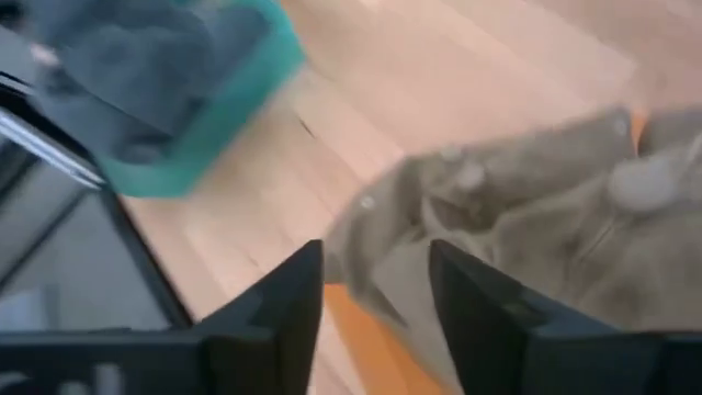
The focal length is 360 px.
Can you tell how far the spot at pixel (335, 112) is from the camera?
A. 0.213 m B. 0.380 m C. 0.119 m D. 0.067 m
B.
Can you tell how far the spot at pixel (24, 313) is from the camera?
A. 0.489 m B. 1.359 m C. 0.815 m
A.
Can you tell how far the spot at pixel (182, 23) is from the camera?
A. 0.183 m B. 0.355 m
B.
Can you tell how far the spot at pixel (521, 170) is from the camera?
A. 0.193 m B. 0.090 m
A.
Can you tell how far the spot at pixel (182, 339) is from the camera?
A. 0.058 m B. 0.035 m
B.
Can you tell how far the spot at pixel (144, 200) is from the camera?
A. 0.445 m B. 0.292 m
A.
